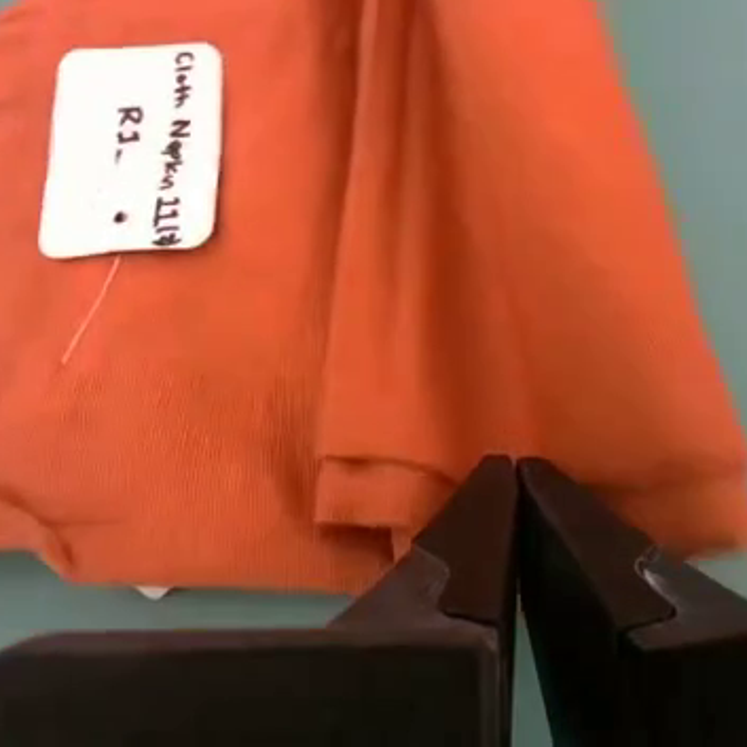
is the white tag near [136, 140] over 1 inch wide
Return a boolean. true
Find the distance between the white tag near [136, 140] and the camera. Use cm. about 16.4 centimetres
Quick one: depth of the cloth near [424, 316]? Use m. about 0.136 metres
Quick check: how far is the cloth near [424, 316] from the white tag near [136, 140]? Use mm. about 88 millimetres
